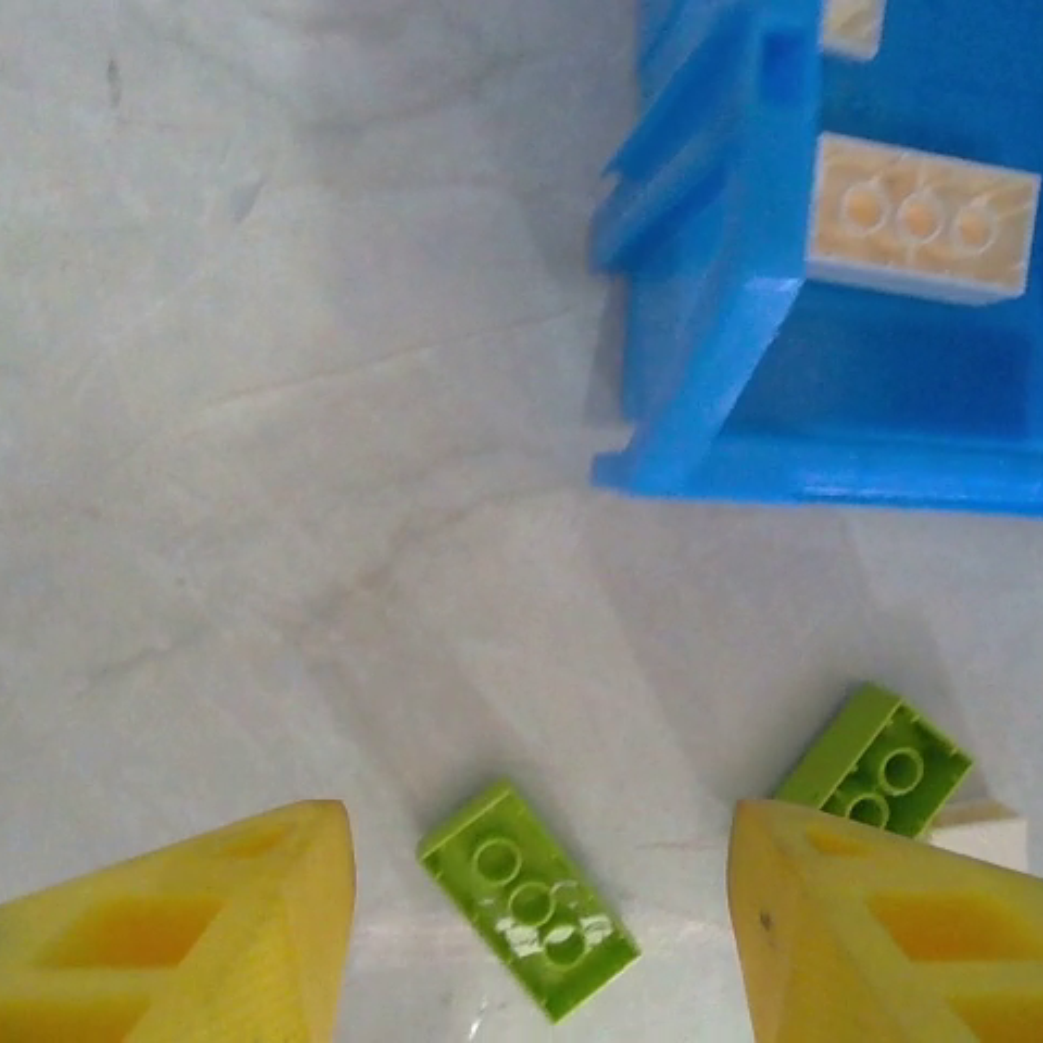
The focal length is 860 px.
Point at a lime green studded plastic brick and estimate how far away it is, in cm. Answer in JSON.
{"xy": [529, 898], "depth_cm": 23.2}
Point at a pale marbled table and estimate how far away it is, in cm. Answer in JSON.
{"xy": [177, 435], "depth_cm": 21.9}
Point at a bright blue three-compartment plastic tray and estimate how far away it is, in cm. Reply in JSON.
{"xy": [709, 370], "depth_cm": 14.8}
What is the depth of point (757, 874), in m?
0.08
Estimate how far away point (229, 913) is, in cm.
6.7
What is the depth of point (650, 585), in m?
0.24
